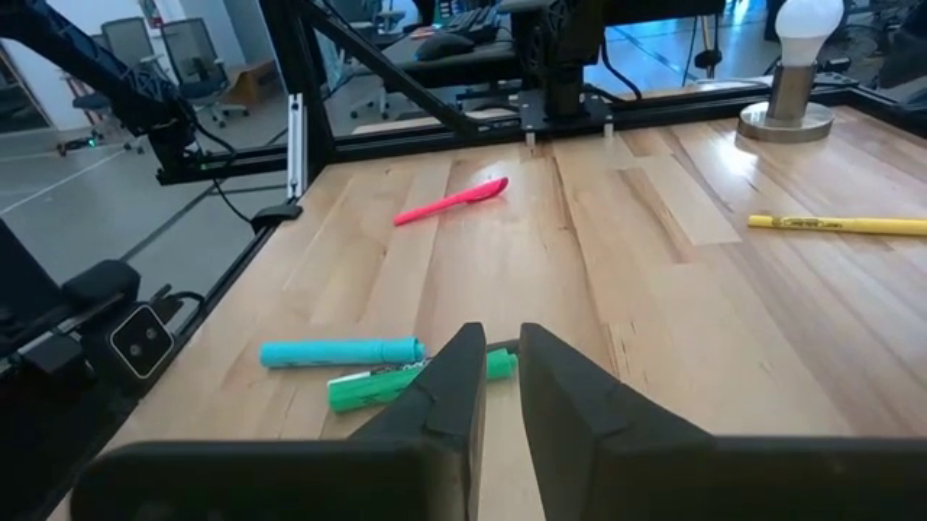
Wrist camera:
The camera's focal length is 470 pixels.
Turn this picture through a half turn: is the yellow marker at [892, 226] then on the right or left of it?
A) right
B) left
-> B)
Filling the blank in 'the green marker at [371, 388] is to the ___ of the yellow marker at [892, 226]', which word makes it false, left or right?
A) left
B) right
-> B)
